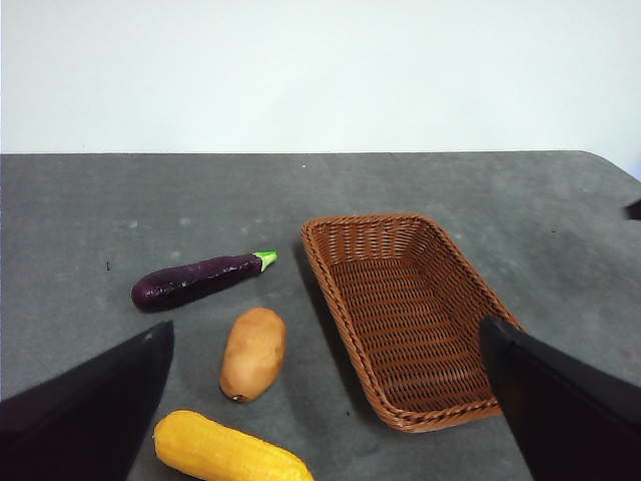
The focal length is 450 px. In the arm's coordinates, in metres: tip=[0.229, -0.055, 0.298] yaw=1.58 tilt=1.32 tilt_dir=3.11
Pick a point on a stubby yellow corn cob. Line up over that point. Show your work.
Stubby yellow corn cob: at (210, 451)
Spot straight below the gripper: below the image
Offset right in the image ≈ -0.051 m
Offset up in the image ≈ 0.101 m
Image right, in the arm's axes = (cos(yaw), sin(yaw)) = (cos(1.58), sin(1.58)) = (-0.009, 1.000)
Image up, in the arm's axes = (-sin(yaw), cos(yaw)) = (-1.000, -0.009)
Move = offset right × image right + offset up × image up = -0.051 × (-0.009, 1.000) + 0.101 × (-1.000, -0.009) = (-0.101, -0.052) m
New position = tip + move = (0.229, -0.055) + (-0.101, -0.052) = (0.128, -0.107) m
Length of the move = √((-0.101)² + (-0.052)²) = 0.114 m
Lined up to begin with (within 0.02 m)? 0.114 ≥ 0.02, so no
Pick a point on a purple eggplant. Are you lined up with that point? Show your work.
Purple eggplant: at (170, 288)
Spot straight below the gripper: below the image
Offset right in the image ≈ -0.129 m
Offset up in the image ≈ 0.276 m
Image right, in the arm's axes = (cos(yaw), sin(yaw)) = (cos(1.58), sin(1.58)) = (-0.009, 1.000)
Image up, in the arm's axes = (-sin(yaw), cos(yaw)) = (-1.000, -0.009)
Move = offset right × image right + offset up × image up = -0.129 × (-0.009, 1.000) + 0.276 × (-1.000, -0.009) = (-0.275, -0.131) m
New position = tip + move = (0.229, -0.055) + (-0.275, -0.131) = (-0.046, -0.186) m
Length of the move = √((-0.275)² + (-0.131)²) = 0.305 m
Lined up (within 0.02 m)? 0.305 ≥ 0.02, so no
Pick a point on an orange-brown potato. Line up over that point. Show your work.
Orange-brown potato: at (254, 351)
Spot straight below the gripper: below the image
Offset right in the image ≈ -0.030 m
Offset up in the image ≈ 0.188 m
Image right, in the arm's axes = (cos(yaw), sin(yaw)) = (cos(1.58), sin(1.58)) = (-0.009, 1.000)
Image up, in the arm's axes = (-sin(yaw), cos(yaw)) = (-1.000, -0.009)
Move = offset right × image right + offset up × image up = -0.030 × (-0.009, 1.000) + 0.188 × (-1.000, -0.009) = (-0.188, -0.032) m
New position = tip + move = (0.229, -0.055) + (-0.188, -0.032) = (0.041, -0.087) m
Length of the move = √((-0.188)² + (-0.032)²) = 0.191 m
Lined up to begin with (within 0.02 m)? 0.191 ≥ 0.02, so no
